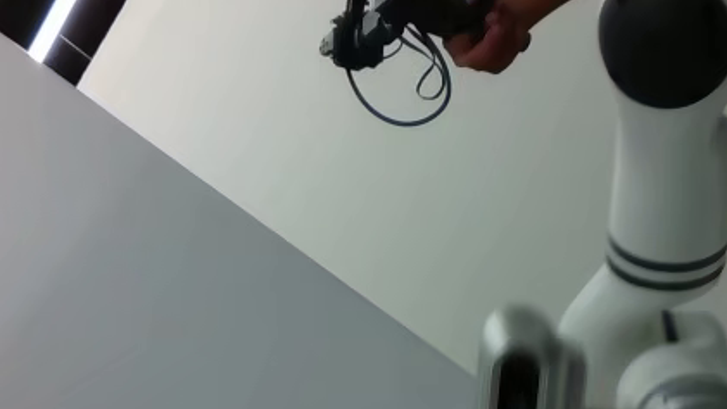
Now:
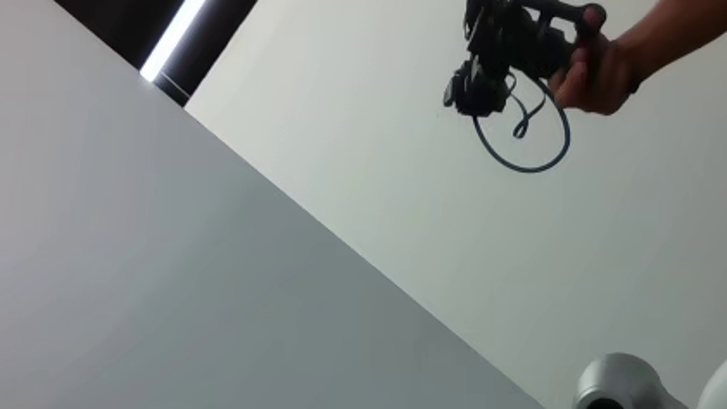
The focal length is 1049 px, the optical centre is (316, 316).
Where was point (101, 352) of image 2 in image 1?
[9, 336]
